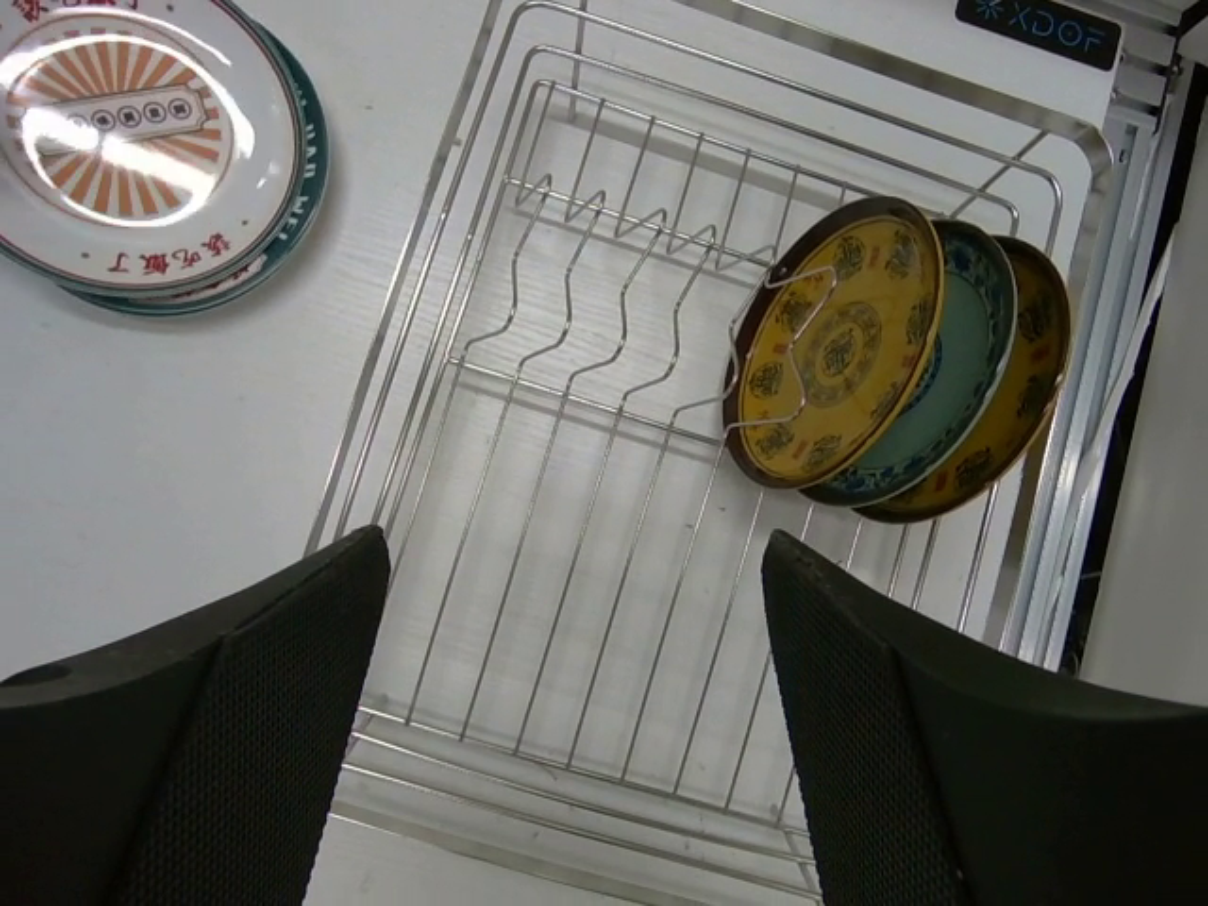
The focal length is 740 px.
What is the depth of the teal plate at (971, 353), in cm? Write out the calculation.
Real size ~ 13.0 cm
Edges: (867, 505), (996, 242)
Apparent size = sqrt((996 - 867)**2 + (505 - 242)**2) = 293 px
Depth = focal length * real size / apparent size = 740 * 13.0 / 293 = 32.8 cm
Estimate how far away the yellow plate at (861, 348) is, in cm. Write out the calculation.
Real size ~ 14.5 cm
Edges: (747, 474), (921, 214)
Apparent size = sqrt((921 - 747)**2 + (474 - 214)**2) = 313 px
Depth = focal length * real size / apparent size = 740 * 14.5 / 313 = 34.3 cm
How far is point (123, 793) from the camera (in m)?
0.07
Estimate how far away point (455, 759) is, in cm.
41.5
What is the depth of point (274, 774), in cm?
9.8
